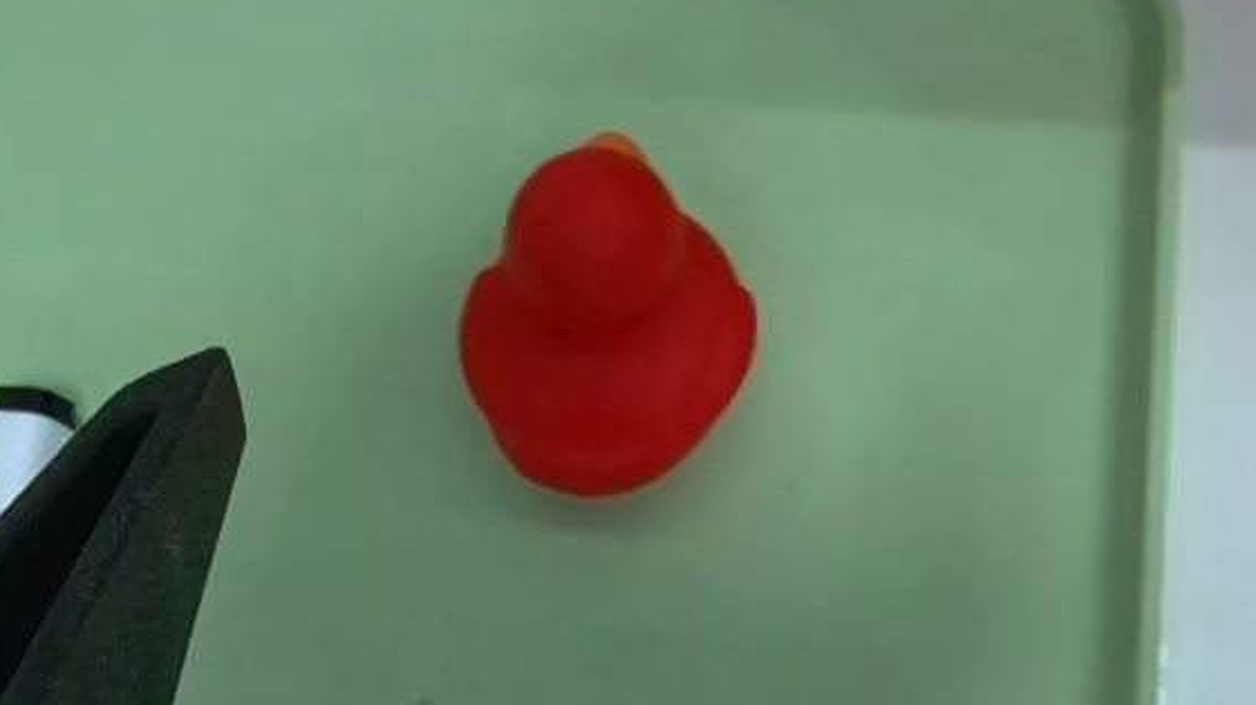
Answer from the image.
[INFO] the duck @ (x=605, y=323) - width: 4 cm
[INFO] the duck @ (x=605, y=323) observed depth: 21 cm
